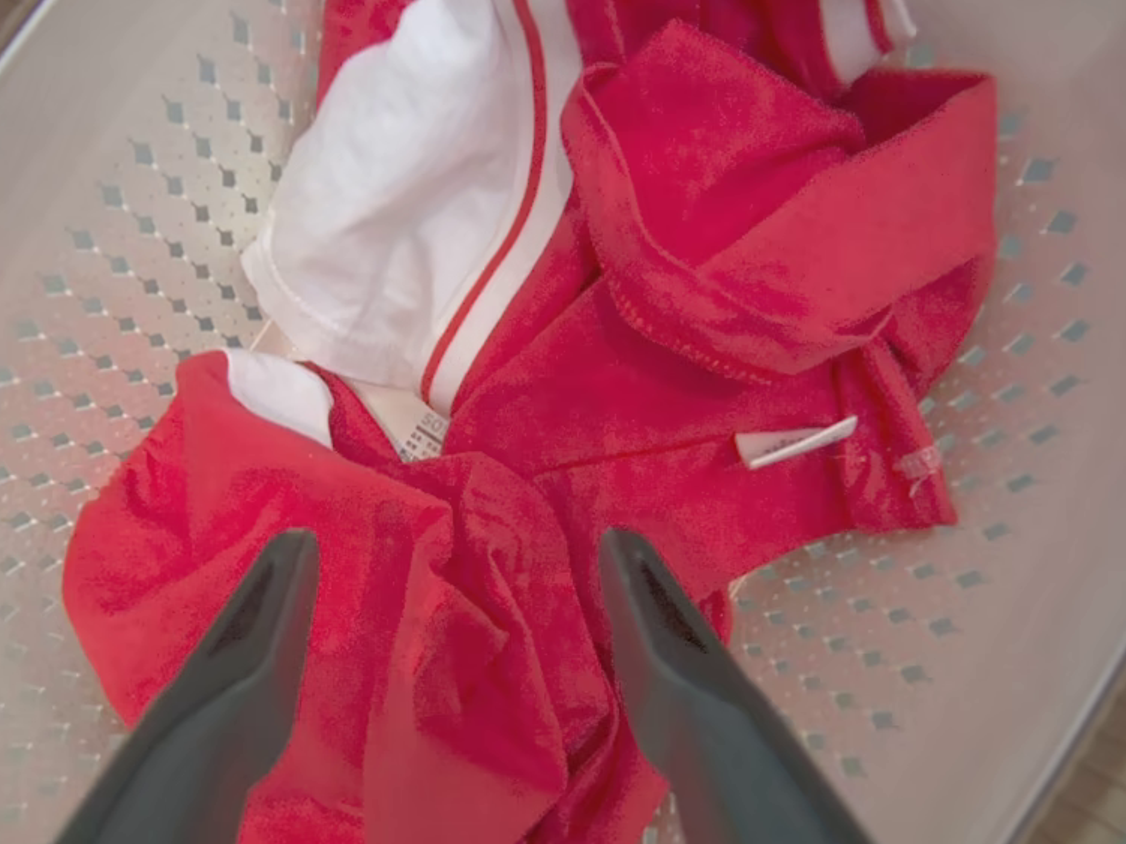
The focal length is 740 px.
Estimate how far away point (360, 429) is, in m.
0.229
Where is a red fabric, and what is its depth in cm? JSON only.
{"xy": [455, 801], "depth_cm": 14.9}
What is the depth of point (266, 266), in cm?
21.4
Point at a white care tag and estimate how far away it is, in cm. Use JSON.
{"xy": [766, 448], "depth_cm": 18.5}
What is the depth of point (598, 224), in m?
0.161
